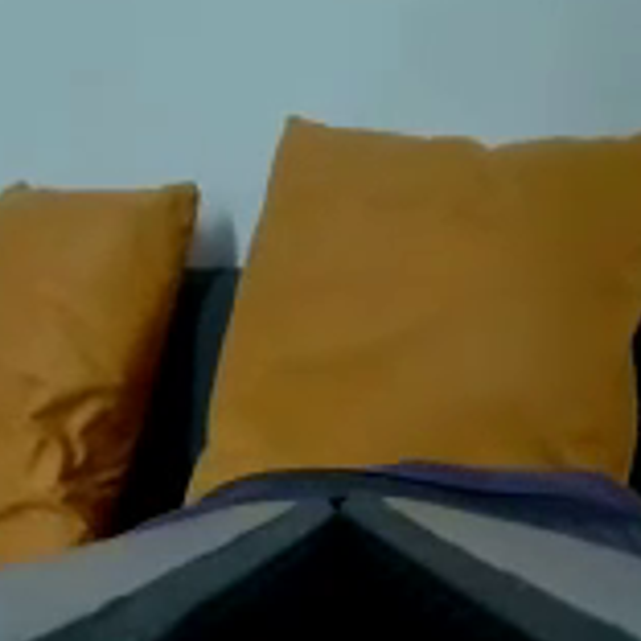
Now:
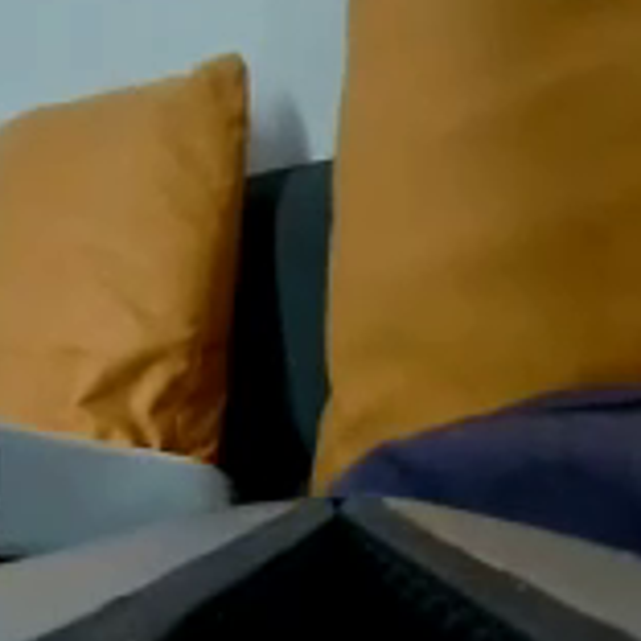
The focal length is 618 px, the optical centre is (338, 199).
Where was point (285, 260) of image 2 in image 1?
[202, 335]
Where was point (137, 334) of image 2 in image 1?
[83, 375]
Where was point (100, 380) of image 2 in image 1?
[49, 402]
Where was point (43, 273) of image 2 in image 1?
[21, 316]
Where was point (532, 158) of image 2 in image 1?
[350, 304]
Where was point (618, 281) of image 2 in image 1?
[382, 389]
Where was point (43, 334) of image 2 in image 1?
[13, 362]
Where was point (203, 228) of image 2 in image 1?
[145, 306]
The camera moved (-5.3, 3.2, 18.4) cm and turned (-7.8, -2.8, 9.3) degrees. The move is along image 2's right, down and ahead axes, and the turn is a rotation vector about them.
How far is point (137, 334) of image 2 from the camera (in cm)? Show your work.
Same point in image 1: (83, 375)
Lens distortion: too large to triangulate
Estimated depth ~ 47.2 cm
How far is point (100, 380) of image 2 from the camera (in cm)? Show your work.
Same point in image 1: (49, 402)
Lens distortion: too large to triangulate
Estimated depth ~ 46.5 cm
